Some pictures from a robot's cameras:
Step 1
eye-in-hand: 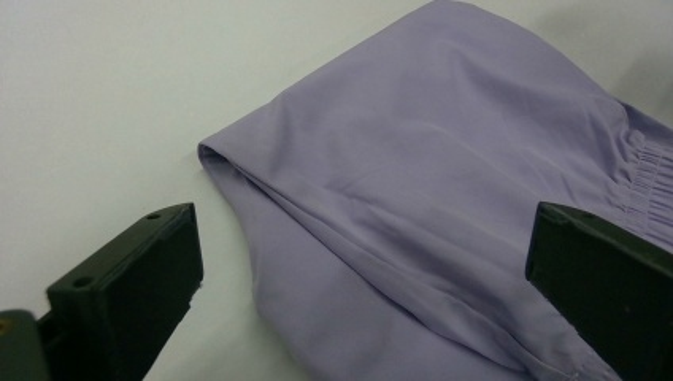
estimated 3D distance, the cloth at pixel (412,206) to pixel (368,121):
5 centimeters.
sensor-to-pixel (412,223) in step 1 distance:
14 centimeters.
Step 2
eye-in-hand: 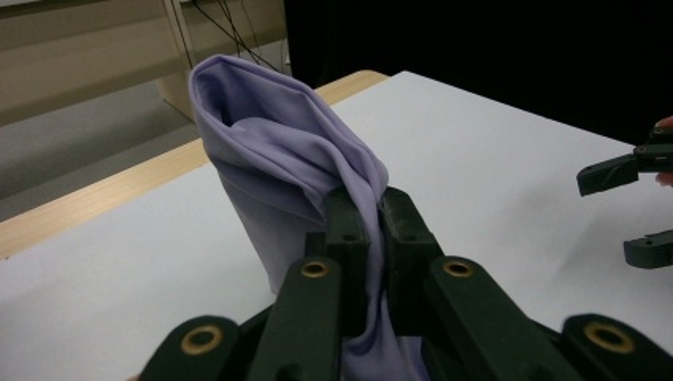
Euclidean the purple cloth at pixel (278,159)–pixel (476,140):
40 centimeters.
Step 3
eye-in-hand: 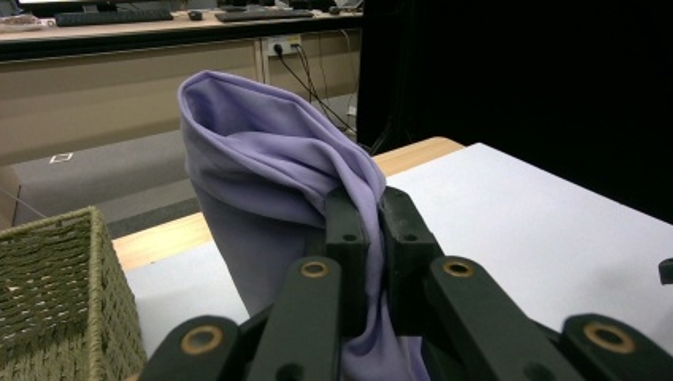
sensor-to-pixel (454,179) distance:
57 centimeters.
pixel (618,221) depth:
48 centimeters.
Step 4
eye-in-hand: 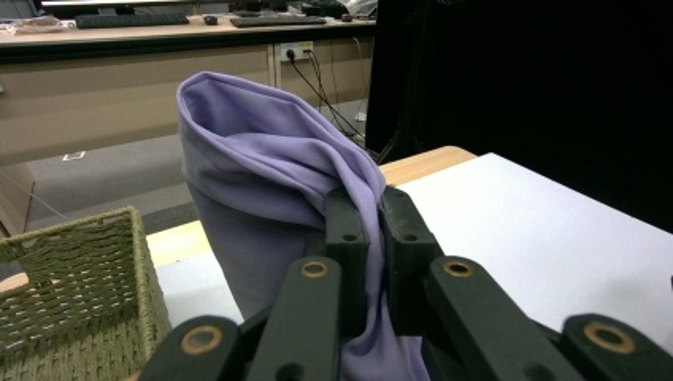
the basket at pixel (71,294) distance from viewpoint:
32 centimeters.
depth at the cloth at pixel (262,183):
12 centimeters.
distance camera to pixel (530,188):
59 centimeters.
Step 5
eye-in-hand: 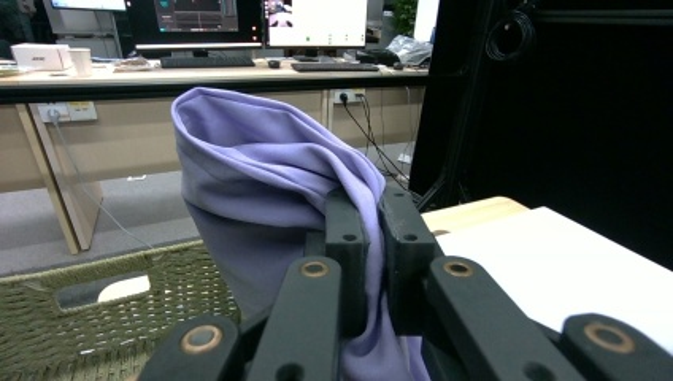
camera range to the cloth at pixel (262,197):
12 centimeters.
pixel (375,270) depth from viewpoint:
9 centimeters.
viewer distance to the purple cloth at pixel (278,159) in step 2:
11 centimeters.
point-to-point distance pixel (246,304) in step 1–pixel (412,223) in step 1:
7 centimeters.
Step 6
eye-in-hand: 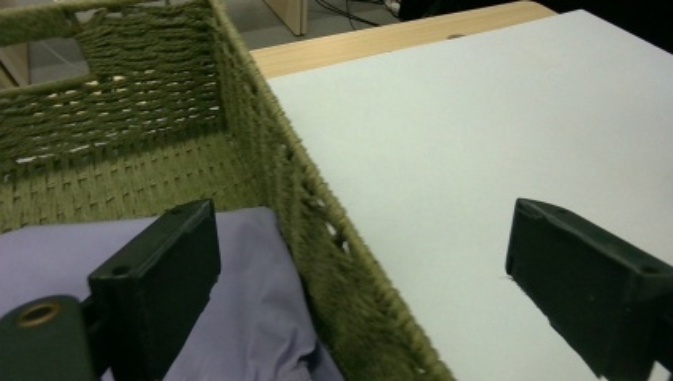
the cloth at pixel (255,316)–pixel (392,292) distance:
11 centimeters.
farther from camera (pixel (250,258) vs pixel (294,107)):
Pixel (294,107).
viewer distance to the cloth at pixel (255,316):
19 centimeters.
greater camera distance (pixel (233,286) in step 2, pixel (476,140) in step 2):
Pixel (476,140) in step 2.
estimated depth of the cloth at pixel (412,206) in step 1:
15 centimeters.
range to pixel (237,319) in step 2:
27 centimeters.
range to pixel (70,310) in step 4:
32 centimeters.
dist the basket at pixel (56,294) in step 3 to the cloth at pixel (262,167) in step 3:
32 centimeters.
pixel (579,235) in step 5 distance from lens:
62 centimeters.
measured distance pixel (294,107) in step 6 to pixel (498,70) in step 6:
27 centimeters.
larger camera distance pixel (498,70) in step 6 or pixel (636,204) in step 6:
Pixel (498,70) in step 6.
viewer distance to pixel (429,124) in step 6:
36 centimeters.
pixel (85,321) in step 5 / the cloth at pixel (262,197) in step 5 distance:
34 centimeters.
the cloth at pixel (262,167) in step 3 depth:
11 centimeters.
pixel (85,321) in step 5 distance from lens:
34 centimeters.
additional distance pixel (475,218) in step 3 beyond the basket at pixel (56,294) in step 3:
17 centimeters.
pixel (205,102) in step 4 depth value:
13 centimeters.
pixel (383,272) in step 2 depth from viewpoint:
9 centimeters.
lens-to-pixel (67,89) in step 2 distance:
130 centimeters.
